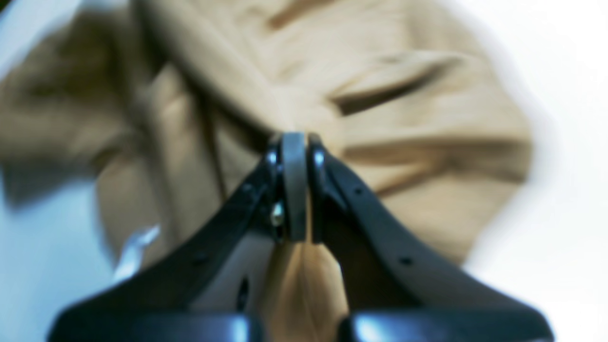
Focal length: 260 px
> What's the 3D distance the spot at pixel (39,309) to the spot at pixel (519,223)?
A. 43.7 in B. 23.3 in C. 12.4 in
C. 12.4 in
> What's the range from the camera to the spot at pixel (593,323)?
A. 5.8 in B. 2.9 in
A. 5.8 in
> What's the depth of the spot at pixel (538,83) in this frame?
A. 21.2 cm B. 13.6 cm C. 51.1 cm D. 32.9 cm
A. 21.2 cm
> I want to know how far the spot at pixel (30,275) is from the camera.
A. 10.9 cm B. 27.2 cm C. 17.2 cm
C. 17.2 cm
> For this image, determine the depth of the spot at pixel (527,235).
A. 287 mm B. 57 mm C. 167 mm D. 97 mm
C. 167 mm
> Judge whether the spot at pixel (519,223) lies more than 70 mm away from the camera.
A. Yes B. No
A. Yes
